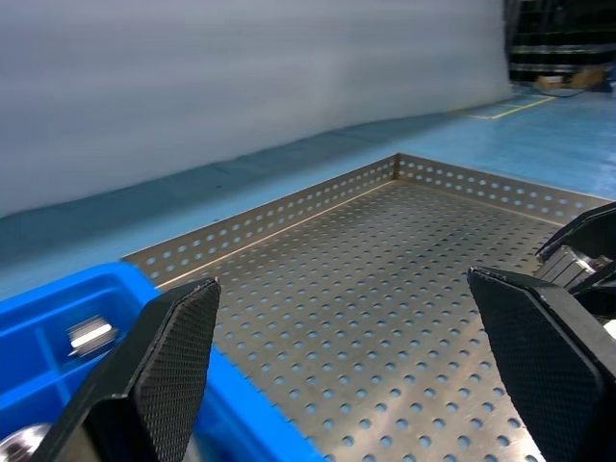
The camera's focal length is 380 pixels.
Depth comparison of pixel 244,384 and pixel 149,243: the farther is pixel 149,243.
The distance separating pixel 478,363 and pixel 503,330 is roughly 19.8 centimeters.
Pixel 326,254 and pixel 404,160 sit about 25.4 centimeters from each other.
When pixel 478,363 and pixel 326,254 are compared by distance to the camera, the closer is pixel 478,363.
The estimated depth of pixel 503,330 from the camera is 8.9 centimeters.
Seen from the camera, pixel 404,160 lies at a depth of 58.1 centimeters.
